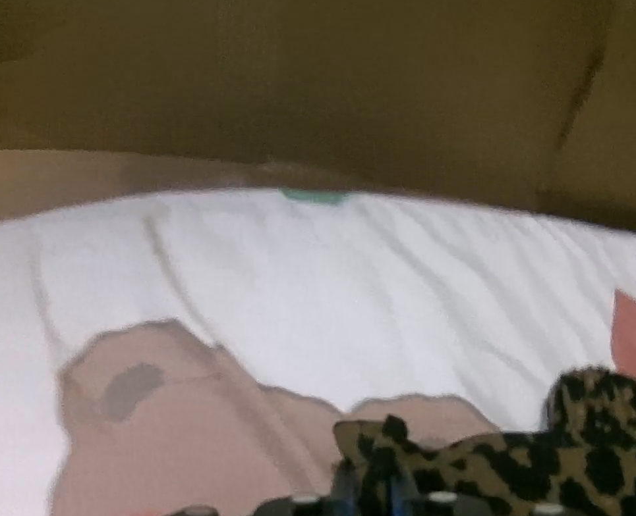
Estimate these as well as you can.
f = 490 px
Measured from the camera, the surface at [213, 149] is 0.353 meters away.
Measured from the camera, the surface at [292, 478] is 0.164 meters away.
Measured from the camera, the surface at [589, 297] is 0.253 meters away.
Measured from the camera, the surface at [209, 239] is 0.254 meters away.
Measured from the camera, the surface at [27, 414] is 0.174 meters away.
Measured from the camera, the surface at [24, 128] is 0.361 meters away.
